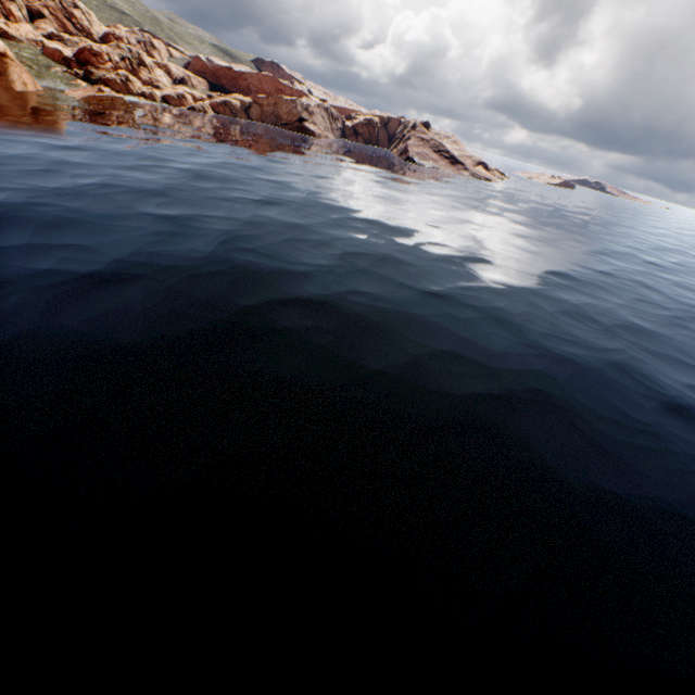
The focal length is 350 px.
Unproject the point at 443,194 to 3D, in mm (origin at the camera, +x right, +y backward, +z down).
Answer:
(17000, -61469, -26989)

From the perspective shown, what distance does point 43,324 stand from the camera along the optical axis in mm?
12961

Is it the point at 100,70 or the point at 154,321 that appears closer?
the point at 154,321

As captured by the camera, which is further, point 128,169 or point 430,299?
point 128,169

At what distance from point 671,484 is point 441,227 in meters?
33.0

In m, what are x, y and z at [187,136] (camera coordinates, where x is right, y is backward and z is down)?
(-24.79, -53.78, -32.69)

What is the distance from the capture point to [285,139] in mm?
78250

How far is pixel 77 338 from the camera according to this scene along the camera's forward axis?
41.8 feet

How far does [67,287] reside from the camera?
15.2 meters

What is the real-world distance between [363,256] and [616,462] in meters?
19.5

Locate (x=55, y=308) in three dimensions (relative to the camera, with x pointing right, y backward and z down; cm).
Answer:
(-1161, -1384, -153)

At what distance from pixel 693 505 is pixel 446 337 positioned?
11391 mm

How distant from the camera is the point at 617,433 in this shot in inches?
594

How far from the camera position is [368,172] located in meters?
64.6

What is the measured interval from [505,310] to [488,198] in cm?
5722

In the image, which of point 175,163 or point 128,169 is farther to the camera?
point 175,163

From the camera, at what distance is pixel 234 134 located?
2655 inches

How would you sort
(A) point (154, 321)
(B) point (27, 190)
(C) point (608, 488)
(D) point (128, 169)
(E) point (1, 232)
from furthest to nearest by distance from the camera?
(D) point (128, 169), (B) point (27, 190), (E) point (1, 232), (A) point (154, 321), (C) point (608, 488)

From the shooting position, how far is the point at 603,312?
91.4ft

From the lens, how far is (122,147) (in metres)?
38.6

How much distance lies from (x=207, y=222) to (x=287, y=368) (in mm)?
17065

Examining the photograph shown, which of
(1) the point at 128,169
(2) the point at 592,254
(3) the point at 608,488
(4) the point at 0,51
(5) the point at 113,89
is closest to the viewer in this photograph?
(3) the point at 608,488

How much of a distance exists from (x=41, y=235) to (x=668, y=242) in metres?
104
